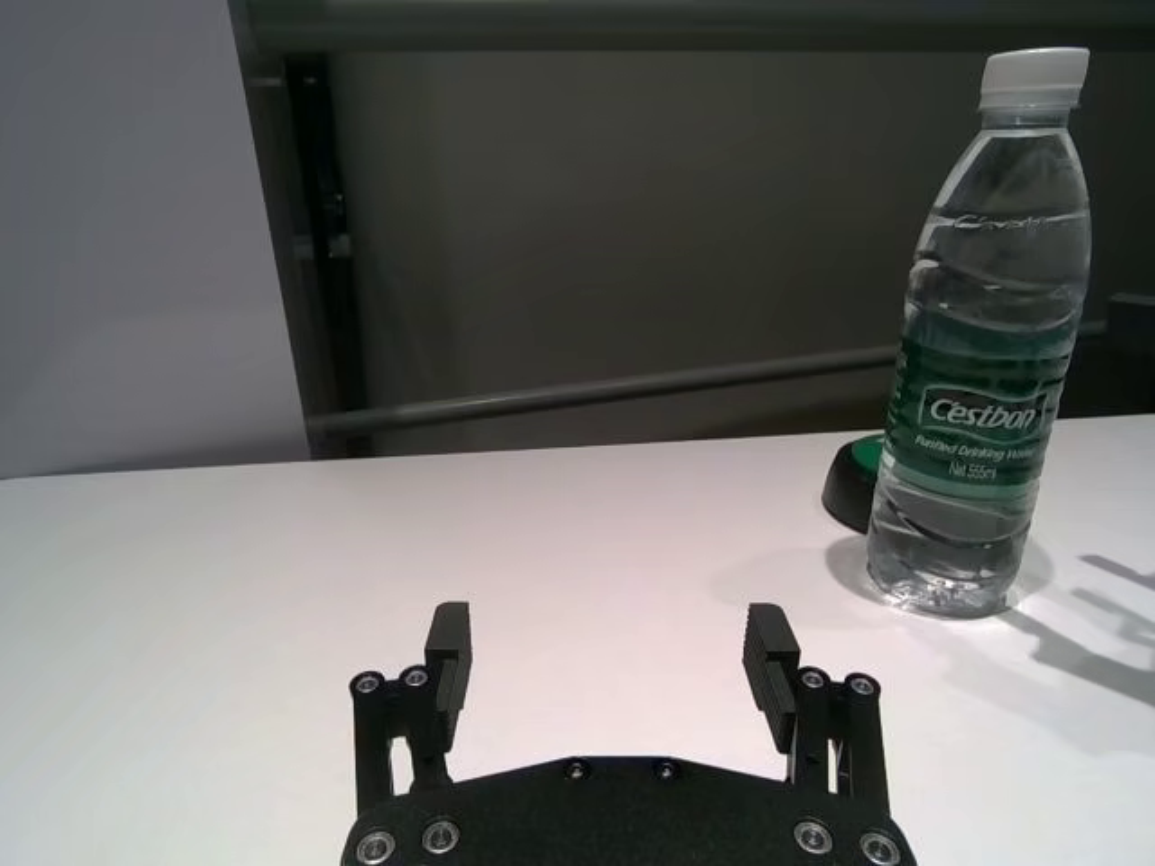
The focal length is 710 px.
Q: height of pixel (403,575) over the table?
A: 0 mm.
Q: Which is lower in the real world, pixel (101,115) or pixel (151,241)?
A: Pixel (151,241).
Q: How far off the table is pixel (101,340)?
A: 89 mm.
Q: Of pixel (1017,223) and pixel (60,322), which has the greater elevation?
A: Pixel (1017,223).
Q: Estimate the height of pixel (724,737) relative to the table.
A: 0 mm.
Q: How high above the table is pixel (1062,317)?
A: 135 mm.
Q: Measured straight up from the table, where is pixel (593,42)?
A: 280 mm.
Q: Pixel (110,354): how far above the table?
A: 79 mm.
